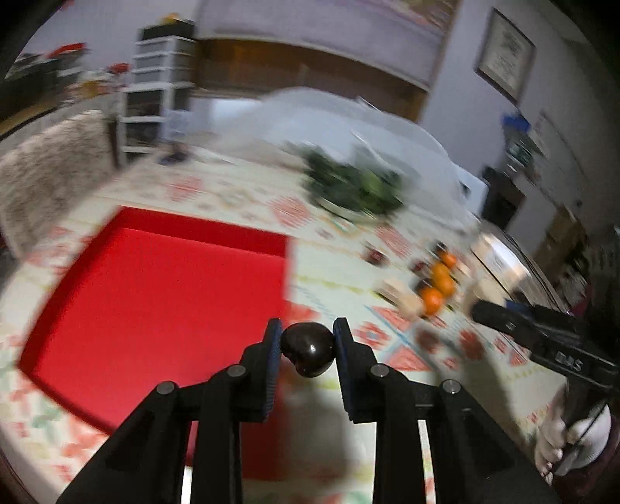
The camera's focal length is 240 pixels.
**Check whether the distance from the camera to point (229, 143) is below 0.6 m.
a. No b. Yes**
b

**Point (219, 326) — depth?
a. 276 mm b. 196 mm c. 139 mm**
b

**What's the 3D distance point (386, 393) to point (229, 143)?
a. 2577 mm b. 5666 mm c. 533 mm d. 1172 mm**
c

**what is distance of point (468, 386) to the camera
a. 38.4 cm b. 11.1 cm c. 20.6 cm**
c

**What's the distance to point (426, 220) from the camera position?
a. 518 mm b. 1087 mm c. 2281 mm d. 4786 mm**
a

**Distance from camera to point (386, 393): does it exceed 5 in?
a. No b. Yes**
a

